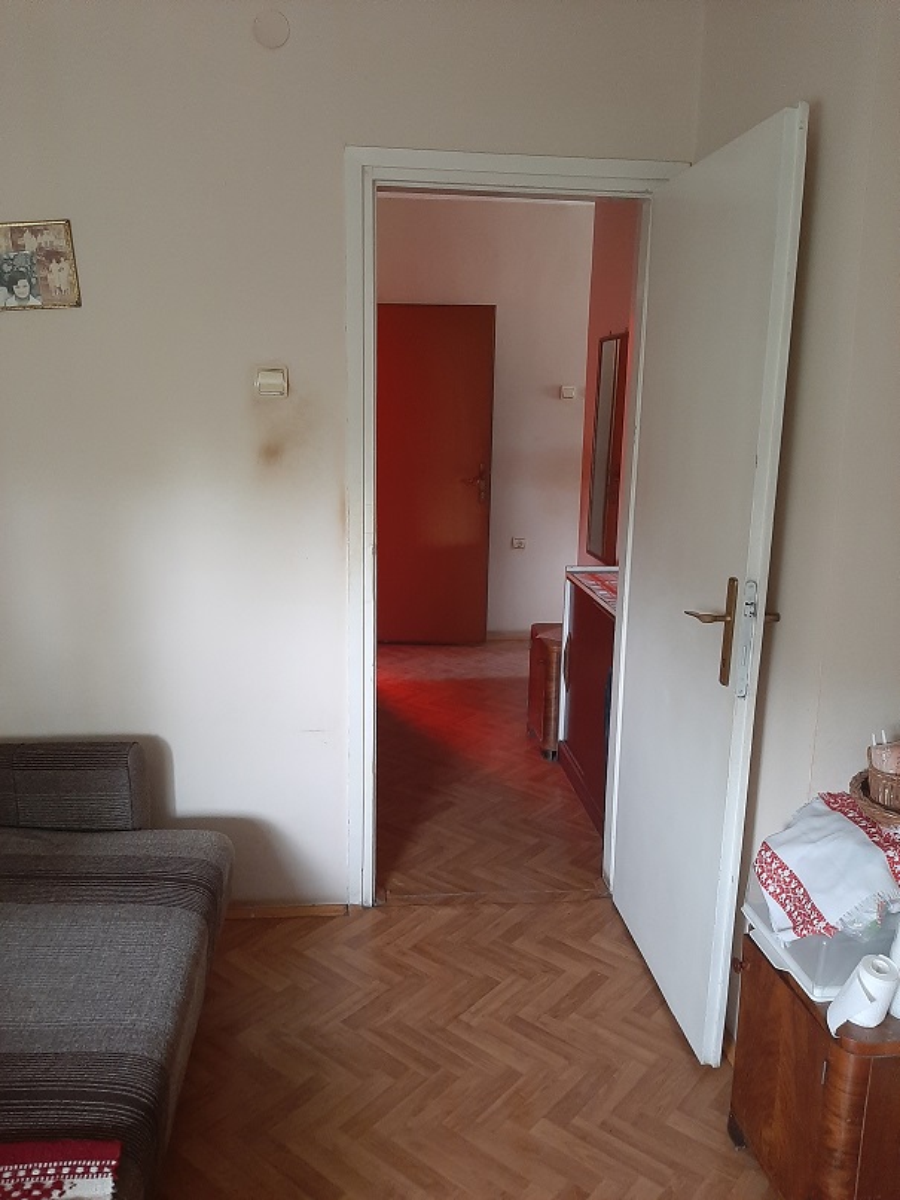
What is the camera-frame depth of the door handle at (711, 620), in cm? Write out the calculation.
Edges: (732, 576), (722, 686)
Real size across the view ≈ 23.3 cm
Apparent size = sqrt((732 - 722)^2 + (686 - 576)^2) = 110 px
Focal length ≈ 900 px
Depth = focal length * real size / apparent size = 900 * 23.3 / 110 = 190.6 cm
